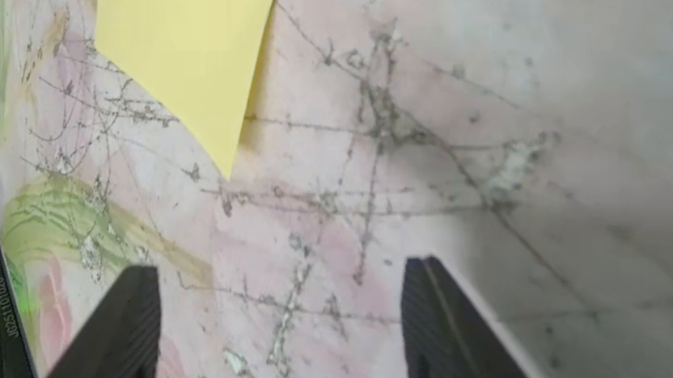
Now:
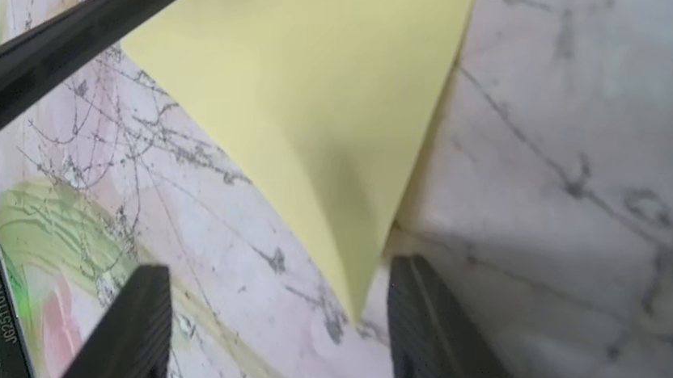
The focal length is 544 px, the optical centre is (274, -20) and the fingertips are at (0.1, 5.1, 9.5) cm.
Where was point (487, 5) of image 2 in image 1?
out of view
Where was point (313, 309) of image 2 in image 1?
[216, 199]
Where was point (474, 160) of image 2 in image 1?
[286, 59]
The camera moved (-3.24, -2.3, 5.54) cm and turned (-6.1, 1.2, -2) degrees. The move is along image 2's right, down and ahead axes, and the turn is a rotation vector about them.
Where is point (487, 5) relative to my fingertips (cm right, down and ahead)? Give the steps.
Match in image 1: out of view, so can't triangulate
Depth by eye: about 8.5 cm
Right of the camera = (x - centre x) * depth / focal length = (487 - 274) * 8.5 / 544 = 3.3 cm
Down from the camera = (y - centre y) * depth / focal length = (5 - (-20)) * 8.5 / 544 = 0.4 cm
From the fingertips = (right, down, depth) - fingertips = (3.3, 0.4, 8.5) - (0.1, 5.1, 9.5) = (3.2, -4.7, -1.0) cm
Would closing now pinch that exact spot? no
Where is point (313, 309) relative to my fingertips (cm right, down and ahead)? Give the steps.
Match in image 1: (216, 199)
Lens distortion: small
Corrected for the turn = (216, 199) rotated by (6.1, -1.2, 2) degrees = (200, 132)
Shift in y = 132 - 309 = -177 px
Pixels from centre = 132 - (-20) = 152 px
Depth = (focal length * move down - pixels from centre * move ahead) / shift = (544 * (-2.3) - 152 * 5.54) / (-177) = (-1251.2 - 842.08) / (-177) = -2093.28 / (-177) = 11.8 cm
Right of the camera: about 0.8 cm
Down from the camera: about 6.7 cm
From the fingertips = (right, down, depth) - fingertips = (0.8, 6.7, 11.8) - (0.1, 5.1, 9.5) = (0.7, 1.6, 2.3) cm
Would closing now pinch that exact spot? no
